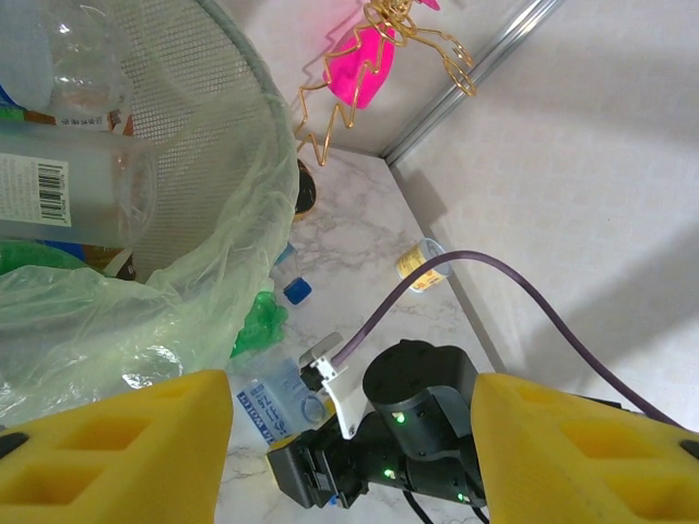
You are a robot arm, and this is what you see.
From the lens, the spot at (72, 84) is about 23.7 centimeters away.
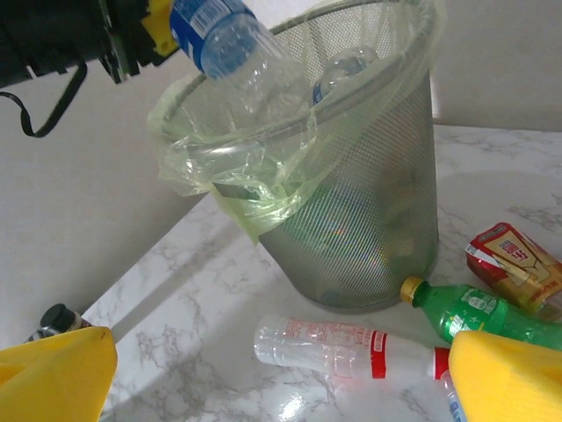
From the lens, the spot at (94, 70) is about 62.1 centimeters away.
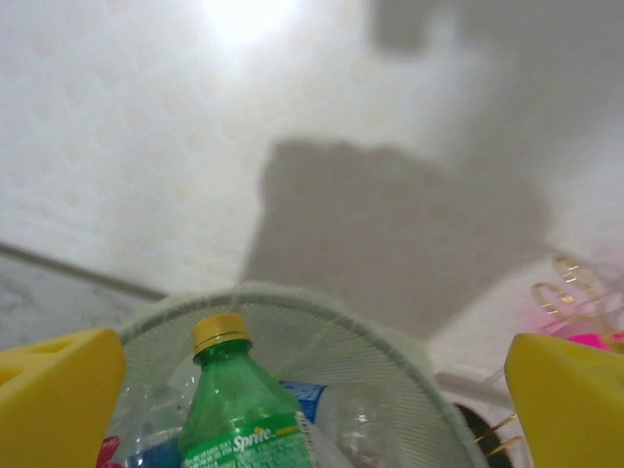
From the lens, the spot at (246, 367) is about 19.6 centimeters away.
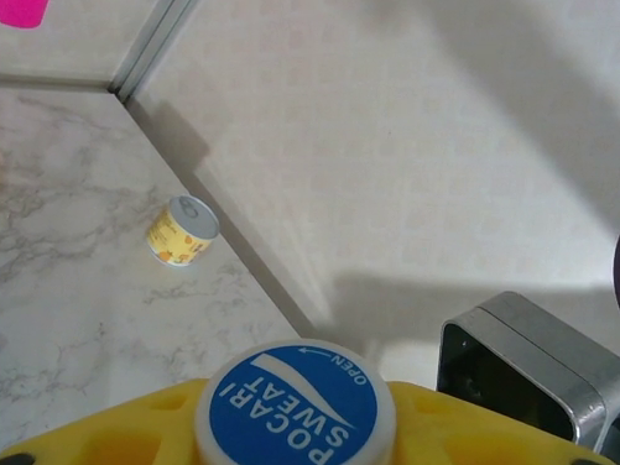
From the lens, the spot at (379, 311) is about 72.2 centimeters away.
